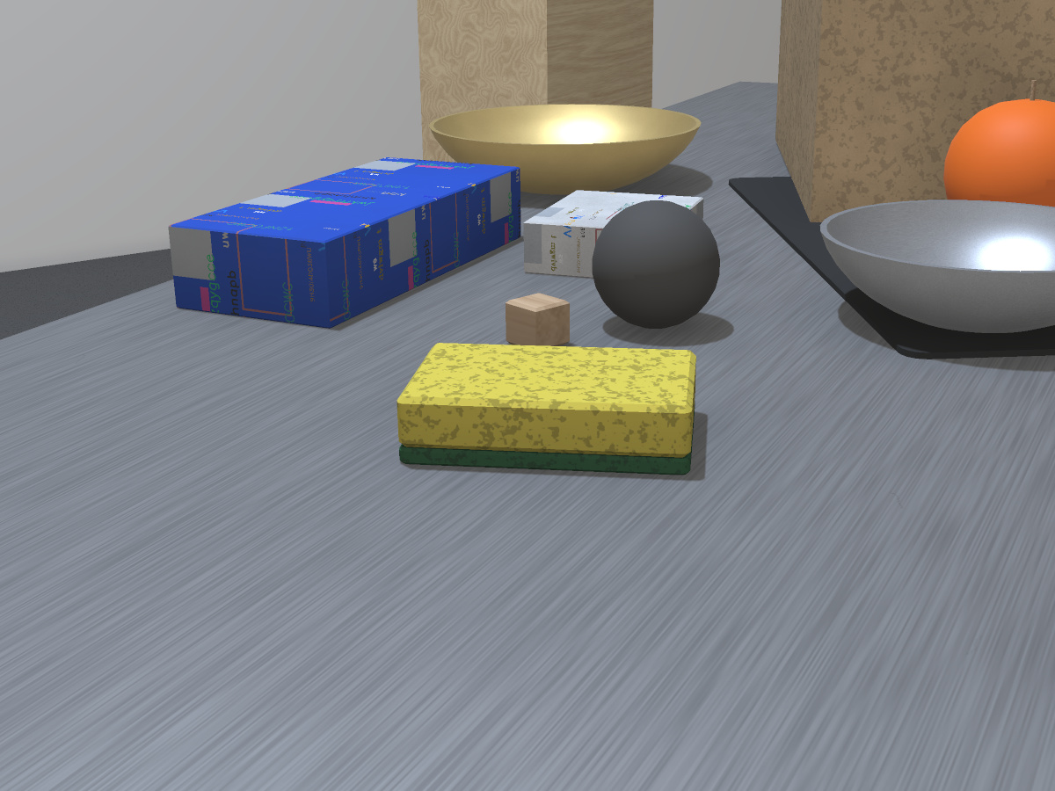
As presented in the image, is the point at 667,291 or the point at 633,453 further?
the point at 667,291

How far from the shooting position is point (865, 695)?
1.111 ft

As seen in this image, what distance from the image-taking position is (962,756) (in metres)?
0.314

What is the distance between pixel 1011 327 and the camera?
0.591m

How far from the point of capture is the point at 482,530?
1.412ft

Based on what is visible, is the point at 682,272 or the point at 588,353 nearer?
the point at 588,353

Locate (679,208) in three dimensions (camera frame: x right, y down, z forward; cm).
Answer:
(6.6, -8.1, 61.0)

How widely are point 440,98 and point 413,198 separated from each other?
5.721ft

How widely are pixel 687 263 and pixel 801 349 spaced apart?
6.1 centimetres

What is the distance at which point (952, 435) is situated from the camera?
1.642ft

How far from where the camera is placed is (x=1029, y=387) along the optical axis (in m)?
0.548

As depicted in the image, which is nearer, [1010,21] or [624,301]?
[624,301]

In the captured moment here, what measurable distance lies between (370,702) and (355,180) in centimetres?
46.2

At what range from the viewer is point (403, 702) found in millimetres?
339

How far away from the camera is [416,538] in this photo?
426 mm

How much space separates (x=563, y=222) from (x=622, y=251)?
116 millimetres

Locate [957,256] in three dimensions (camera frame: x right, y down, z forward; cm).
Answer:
(20.9, -6.8, 68.1)
